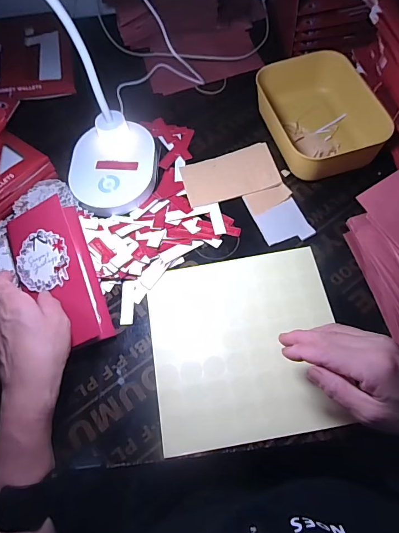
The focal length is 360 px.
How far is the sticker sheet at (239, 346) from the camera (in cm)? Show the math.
Opposite edges: (153, 353), (334, 321)
True size ~ 21.4 cm
Size in pixels = sqrt((334 - 153)**2 + (353 - 321)**2) = 184 px
Depth = focal length * true size / size in pixels = 360 * 21.4 / 184 = 41.9 cm
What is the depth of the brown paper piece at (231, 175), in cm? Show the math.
Opposite edges: (185, 189), (274, 162)
True size ~ 13.3 cm
Size in pixels = sqrt((274 - 185)**2 + (189 - 162)**2) = 93 px
Depth = focal length * true size / size in pixels = 360 * 13.3 / 93 = 51.5 cm
